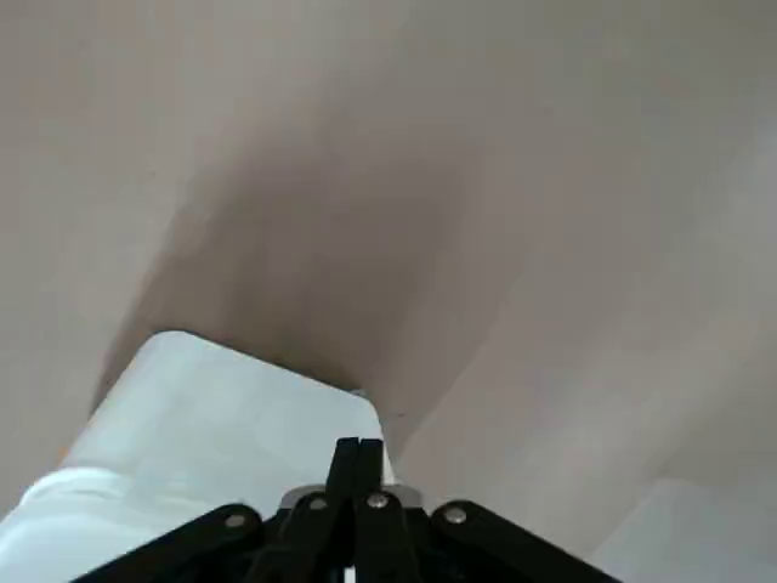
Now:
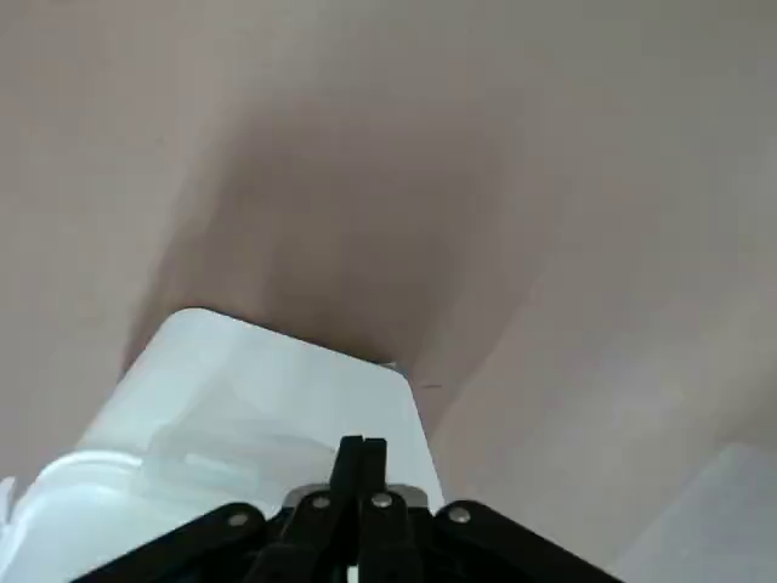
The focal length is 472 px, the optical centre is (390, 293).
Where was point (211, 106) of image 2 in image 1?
[208, 145]
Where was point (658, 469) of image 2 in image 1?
[601, 499]
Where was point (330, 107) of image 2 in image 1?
[317, 154]
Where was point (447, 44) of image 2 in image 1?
[425, 108]
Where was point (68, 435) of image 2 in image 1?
[33, 447]
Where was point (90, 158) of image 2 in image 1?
[87, 184]
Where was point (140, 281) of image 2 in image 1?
[123, 300]
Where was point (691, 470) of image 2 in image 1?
[630, 501]
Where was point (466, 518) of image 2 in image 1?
on the gripper
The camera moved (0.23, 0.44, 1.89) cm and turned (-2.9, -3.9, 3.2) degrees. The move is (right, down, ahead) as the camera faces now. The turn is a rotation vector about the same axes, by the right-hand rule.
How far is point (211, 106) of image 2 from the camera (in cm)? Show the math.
Same point in image 1: (208, 145)
Lens distortion: small
Without the rotation = (208, 145) rotated by (2.9, 3.9, -3.2) degrees = (233, 132)
Shift in y = 132 − 106 = 26 px
Pixels from centre = 132 − 293 = -161 px
Depth = (focal length × move down − pixels from centre × move ahead) / shift = (472 × 0.44 − (-161) × 1.89) / 26 = (207.68 − (-304.29)) / 26 = 511.97 / 26 = 19.7 cm
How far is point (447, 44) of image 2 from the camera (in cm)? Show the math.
Same point in image 1: (425, 108)
Lens distortion: small
Without the rotation = (425, 108) rotated by (2.9, 3.9, -3.2) degrees = (447, 76)
Shift in y = 76 − 44 = 32 px
Pixels from centre = 76 − 293 = -217 px
Depth = (focal length × move down − pixels from centre × move ahead) / shift = (472 × 0.44 − (-217) × 1.89) / 32 = (207.68 − (-410.13)) / 32 = 617.81 / 32 = 19.3 cm
